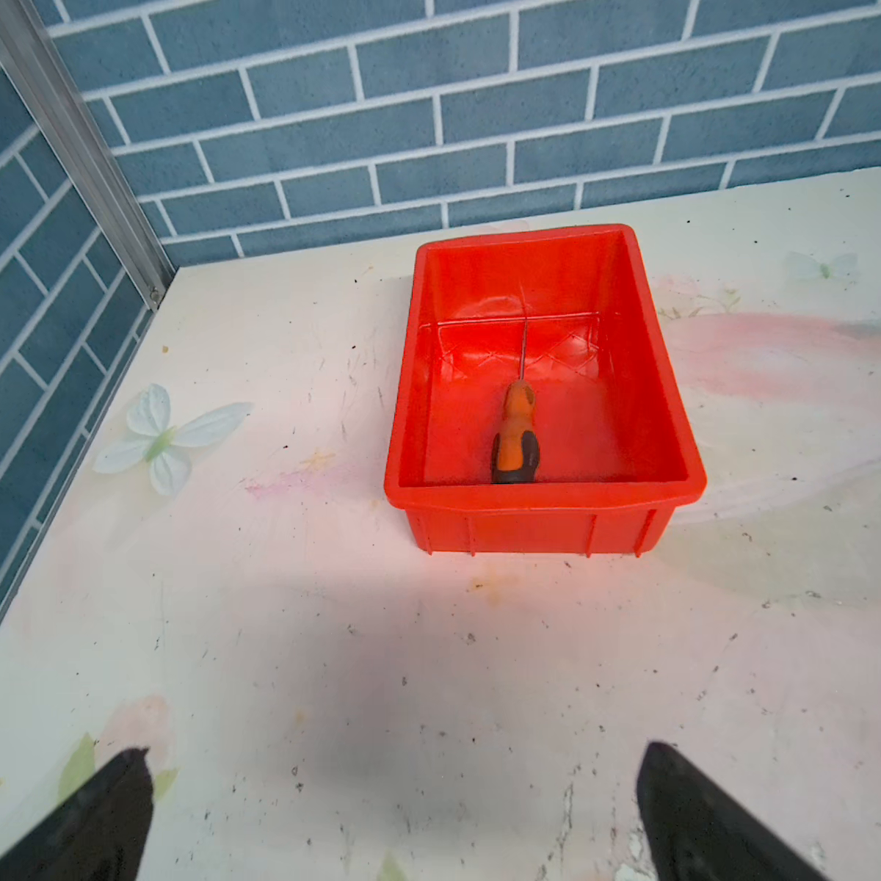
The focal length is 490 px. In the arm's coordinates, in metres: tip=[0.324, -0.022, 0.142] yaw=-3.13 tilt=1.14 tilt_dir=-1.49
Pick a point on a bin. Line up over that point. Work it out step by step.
Bin: pixel (541, 498)
Where the gripper would land: (437, 826)
Error right in the picture: about 0.055 m
Error up in the picture: about 0.104 m
Picture right, in the arm's axes = (cos(yaw), sin(yaw)) = (cos(-3.13), sin(-3.13)) = (-1.000, -0.012)
Picture up, in the arm's axes = (-sin(yaw), cos(yaw)) = (0.012, -1.000)
Move = error right * picture right + error up * picture up = 0.055 * (-1.000, -0.012) + 0.104 * (0.012, -1.000) = (-0.054, -0.105) m
New position = tip + move = (0.324, -0.022) + (-0.054, -0.105) = (0.270, -0.127) m
Length of the move = sqrt((-0.054)^2 + (-0.105)^2) = 0.118 m
Lined up before moving (within 0.02 m)? 0.118 >= 0.02, so no
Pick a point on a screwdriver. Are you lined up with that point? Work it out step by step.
Screwdriver: pixel (516, 449)
Where the gripper would land: (437, 826)
Error right in the picture: about 0.056 m
Error up in the picture: about 0.161 m
Picture right, in the arm's axes = (cos(yaw), sin(yaw)) = (cos(-3.13), sin(-3.13)) = (-1.000, -0.012)
Picture up, in the arm's axes = (-sin(yaw), cos(yaw)) = (0.012, -1.000)
Move = error right * picture right + error up * picture up = 0.056 * (-1.000, -0.012) + 0.161 * (0.012, -1.000) = (-0.054, -0.162) m
New position = tip + move = (0.324, -0.022) + (-0.054, -0.162) = (0.270, -0.184) m
Length of the move = sqrt((-0.054)^2 + (-0.162)^2) = 0.171 m
Lined up (within 0.02 m)? 0.171 >= 0.02, so no
